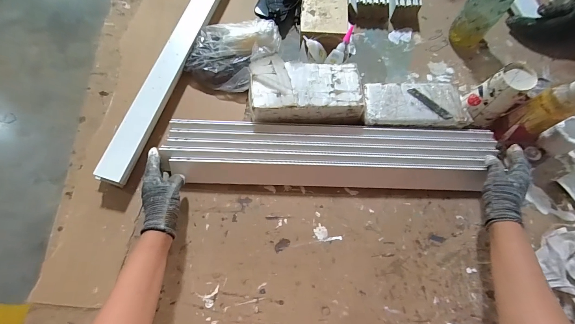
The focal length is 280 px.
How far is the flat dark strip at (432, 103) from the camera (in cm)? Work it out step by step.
Edges: (409, 88), (451, 118)
Actual size ≈ 10.6 cm
Size in pixels = √((451 − 409)² + (118 − 88)²) = 52 px
Distance from the camera = focal length × actual size / size in pixels = 280 × 10.6 / 52 = 57.1 cm
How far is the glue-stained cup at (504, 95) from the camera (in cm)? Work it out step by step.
Edges: (470, 124), (537, 75)
Actual size ≈ 17.0 cm
Size in pixels = √((537 − 470)² + (124 − 75)²) = 83 px
Distance from the camera = focal length × actual size / size in pixels = 280 × 17.0 / 83 = 57.3 cm
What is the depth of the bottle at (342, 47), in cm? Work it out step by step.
Edges: (354, 25), (326, 63)
Actual size ≈ 10.5 cm
Size in pixels = √((354 − 326)² + (63 − 25)²) = 47 px
Distance from the camera = focal length × actual size / size in pixels = 280 × 10.5 / 47 = 62.6 cm
